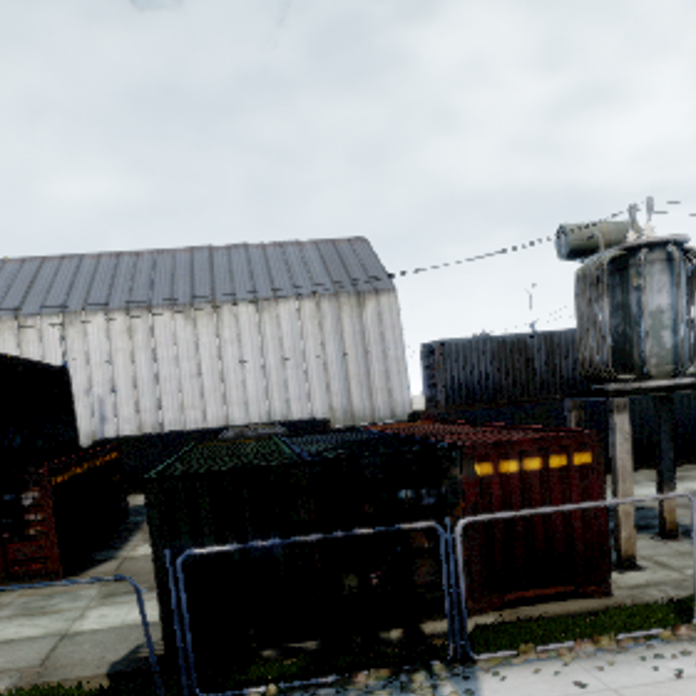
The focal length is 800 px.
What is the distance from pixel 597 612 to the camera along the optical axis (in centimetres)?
1310

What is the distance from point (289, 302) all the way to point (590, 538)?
45528 millimetres

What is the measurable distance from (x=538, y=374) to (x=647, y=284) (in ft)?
58.8

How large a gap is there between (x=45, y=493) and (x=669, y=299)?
49.9ft

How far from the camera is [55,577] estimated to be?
1972 cm

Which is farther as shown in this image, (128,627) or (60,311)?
(60,311)

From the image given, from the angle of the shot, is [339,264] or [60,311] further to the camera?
[339,264]

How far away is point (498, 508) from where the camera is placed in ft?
43.8

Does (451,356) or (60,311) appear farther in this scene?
(60,311)

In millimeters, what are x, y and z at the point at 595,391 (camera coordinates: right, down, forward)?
(5110, 966, 16323)

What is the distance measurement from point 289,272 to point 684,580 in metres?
50.6

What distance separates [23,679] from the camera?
12092mm

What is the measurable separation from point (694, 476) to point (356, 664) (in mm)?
21054

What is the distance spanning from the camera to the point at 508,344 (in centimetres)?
3355

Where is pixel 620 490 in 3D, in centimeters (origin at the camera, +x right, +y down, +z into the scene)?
(544, 288, 1540)

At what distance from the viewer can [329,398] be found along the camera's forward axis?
2202 inches

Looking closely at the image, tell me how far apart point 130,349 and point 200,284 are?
7836mm

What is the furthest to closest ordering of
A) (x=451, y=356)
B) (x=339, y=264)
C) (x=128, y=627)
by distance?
1. (x=339, y=264)
2. (x=451, y=356)
3. (x=128, y=627)

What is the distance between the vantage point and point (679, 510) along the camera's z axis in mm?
21465

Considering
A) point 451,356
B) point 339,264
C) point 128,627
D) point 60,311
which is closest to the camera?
point 128,627

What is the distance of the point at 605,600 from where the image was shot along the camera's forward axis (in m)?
13.4

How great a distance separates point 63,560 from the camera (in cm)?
2035

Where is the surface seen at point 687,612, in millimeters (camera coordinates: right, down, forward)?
(5534, 4300, 12160)
